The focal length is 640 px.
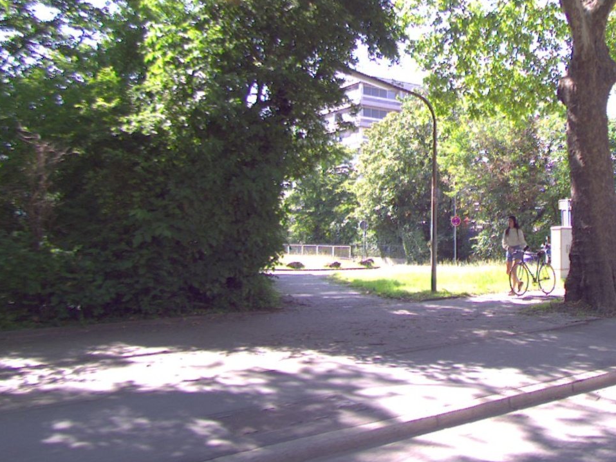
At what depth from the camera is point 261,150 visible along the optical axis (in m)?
11.2

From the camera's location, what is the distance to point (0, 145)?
39.4 ft

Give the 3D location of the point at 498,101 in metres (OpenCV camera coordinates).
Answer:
(5.34, -3.52, 17.39)

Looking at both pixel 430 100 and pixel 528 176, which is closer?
pixel 430 100

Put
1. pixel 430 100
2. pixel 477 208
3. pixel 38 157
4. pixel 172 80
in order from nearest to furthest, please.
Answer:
pixel 38 157
pixel 172 80
pixel 430 100
pixel 477 208

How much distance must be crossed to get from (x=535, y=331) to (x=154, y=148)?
632 centimetres

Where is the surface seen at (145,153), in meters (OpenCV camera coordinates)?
(-2.41, -1.13, 10.28)

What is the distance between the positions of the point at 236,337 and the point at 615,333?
5.24m

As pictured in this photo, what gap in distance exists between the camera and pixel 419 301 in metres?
12.1

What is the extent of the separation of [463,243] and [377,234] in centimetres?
697

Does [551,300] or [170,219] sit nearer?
[170,219]

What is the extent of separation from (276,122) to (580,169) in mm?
5599

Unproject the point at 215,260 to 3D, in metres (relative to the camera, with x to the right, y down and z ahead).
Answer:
(-1.46, 0.47, 10.88)

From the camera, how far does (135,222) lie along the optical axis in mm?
9761

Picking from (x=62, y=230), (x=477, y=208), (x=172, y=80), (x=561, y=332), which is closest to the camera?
(x=561, y=332)

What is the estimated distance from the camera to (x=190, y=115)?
9788mm

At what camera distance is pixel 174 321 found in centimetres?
999

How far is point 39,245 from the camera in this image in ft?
36.3

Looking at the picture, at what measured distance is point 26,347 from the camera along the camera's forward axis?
8344mm

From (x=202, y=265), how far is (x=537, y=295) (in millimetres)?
6662

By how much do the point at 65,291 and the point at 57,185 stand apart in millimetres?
2634

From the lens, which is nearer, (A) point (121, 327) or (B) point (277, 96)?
(A) point (121, 327)

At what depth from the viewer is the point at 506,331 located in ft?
28.1
